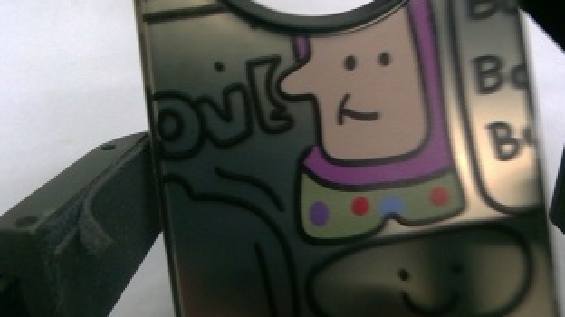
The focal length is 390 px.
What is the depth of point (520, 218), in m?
0.075
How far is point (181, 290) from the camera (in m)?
0.076
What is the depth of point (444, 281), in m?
0.075
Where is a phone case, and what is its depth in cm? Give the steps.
Position in the image: (343, 124)
Opposite edges: (156, 160), (532, 116)
Span in pixels = sqrt((532 - 156)**2 + (160 - 116)**2) = 379 px
Real span ~ 7.4 cm
Depth = focal length * real span / span in pixels = 390 * 7.4 / 379 = 7.6 cm
